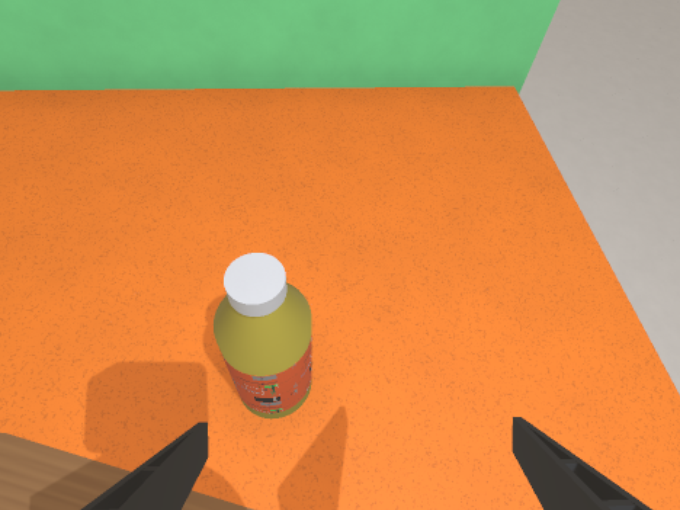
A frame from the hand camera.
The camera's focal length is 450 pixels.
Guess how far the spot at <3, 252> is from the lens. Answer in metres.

approx. 0.409 m

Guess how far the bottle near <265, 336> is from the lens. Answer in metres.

approx. 0.241 m

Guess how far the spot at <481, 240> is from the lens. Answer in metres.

approx. 0.442 m

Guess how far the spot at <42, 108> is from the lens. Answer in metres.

approx. 0.513 m

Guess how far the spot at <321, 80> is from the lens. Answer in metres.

approx. 0.554 m

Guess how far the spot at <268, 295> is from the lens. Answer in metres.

approx. 0.222 m

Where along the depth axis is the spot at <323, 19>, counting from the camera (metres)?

approx. 0.491 m

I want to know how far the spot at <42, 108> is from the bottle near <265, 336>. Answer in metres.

approx. 0.445 m

